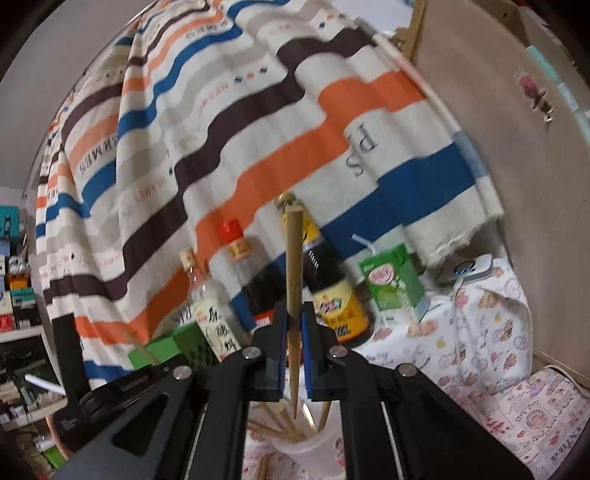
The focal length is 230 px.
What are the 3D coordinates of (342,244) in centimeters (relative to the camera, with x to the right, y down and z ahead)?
(7.5, -0.7, 34.5)

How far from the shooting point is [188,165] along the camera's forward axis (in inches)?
14.94

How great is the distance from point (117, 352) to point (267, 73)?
0.71 m

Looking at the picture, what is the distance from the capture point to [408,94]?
0.23 meters

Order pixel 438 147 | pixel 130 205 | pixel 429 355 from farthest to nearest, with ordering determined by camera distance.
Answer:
1. pixel 130 205
2. pixel 429 355
3. pixel 438 147

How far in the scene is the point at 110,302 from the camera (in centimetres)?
41.7

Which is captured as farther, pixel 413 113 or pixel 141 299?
pixel 141 299

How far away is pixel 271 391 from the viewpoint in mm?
66

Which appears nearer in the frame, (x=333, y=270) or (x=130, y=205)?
(x=333, y=270)

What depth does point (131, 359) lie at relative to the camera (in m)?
0.33

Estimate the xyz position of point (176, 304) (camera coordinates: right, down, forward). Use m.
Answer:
(-0.268, 0.126, 0.456)

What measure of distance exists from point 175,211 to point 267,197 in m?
0.23

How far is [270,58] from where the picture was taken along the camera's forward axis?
33.1cm

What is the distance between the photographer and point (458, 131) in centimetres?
20.4

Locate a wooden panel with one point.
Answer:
(516, 184)

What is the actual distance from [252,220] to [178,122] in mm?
288

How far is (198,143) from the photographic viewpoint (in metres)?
0.39

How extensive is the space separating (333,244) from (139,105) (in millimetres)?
596
